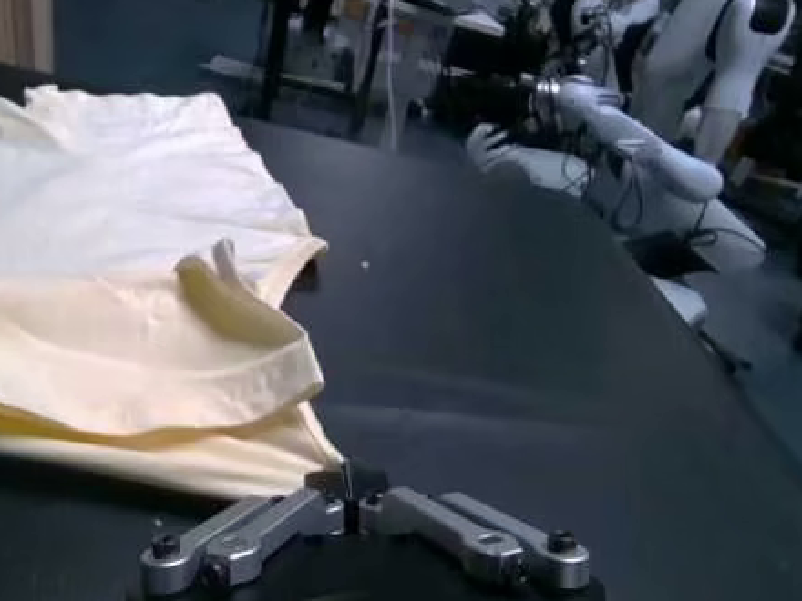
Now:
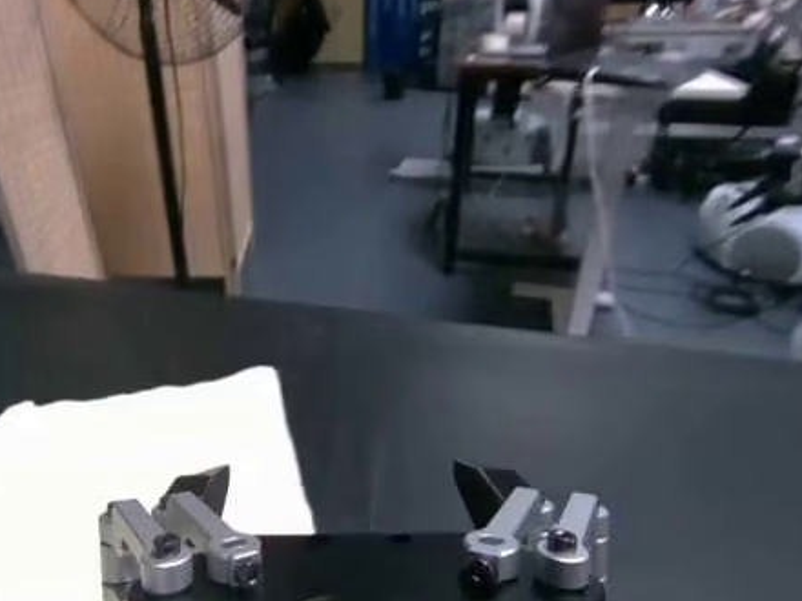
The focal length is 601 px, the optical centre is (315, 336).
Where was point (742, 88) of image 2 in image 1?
[503, 29]
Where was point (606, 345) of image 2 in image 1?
[387, 152]
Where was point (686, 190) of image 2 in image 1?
[457, 129]
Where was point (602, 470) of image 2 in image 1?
[379, 207]
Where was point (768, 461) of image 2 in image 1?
[471, 213]
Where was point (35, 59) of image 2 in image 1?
out of view
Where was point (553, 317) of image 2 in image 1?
hidden
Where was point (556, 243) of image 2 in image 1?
hidden
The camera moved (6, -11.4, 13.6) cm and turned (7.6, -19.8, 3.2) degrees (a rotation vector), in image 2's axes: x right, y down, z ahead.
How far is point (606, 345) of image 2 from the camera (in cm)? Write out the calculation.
Match in image 1: (387, 152)
Lens distortion: small
With the camera's turn undone = (387, 152) rotated by (-7.6, 19.8, -3.2) degrees = (600, 212)
Disparity in y = 212 − 345 = -133 px
Pixels from centre = 212 − 336 = -124 px
Depth = (focal length × move down − pixels from centre × move ahead) / disparity = (601 × (-11.4) − (-124) × 13.6) / (-133) = (-6851.4 − (-1686.4)) / (-133) = -5165 / (-133) = 38.8 cm
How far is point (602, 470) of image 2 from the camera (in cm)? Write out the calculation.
Match in image 1: (379, 207)
Lens distortion: small
With the camera's turn undone = (379, 207) rotated by (-7.6, 19.8, -3.2) degrees = (597, 271)
Disparity in y = 271 − 470 = -199 px
Pixels from centre = 271 − 336 = -65 px
Depth = (focal length × move down − pixels from centre × move ahead) / disparity = (601 × (-11.4) − (-65) × 13.6) / (-199) = (-6851.4 − (-884)) / (-199) = -5967.4 / (-199) = 30.0 cm
